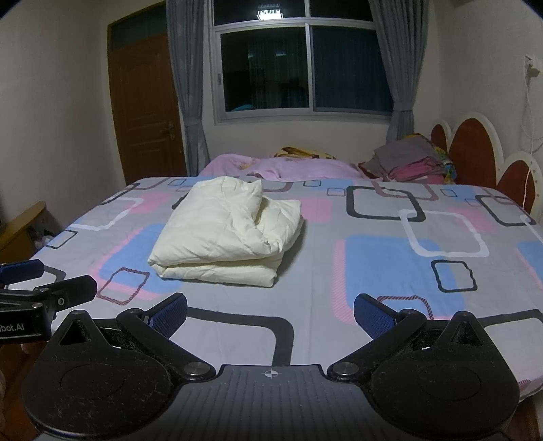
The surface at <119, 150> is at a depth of 221.2 centimeters.
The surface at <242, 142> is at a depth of 217.0 centimeters.
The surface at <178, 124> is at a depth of 205.3 centimeters.
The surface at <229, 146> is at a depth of 219.1 centimeters.
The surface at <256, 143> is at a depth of 216.7 centimeters.
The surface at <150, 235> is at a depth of 68.5 centimeters.
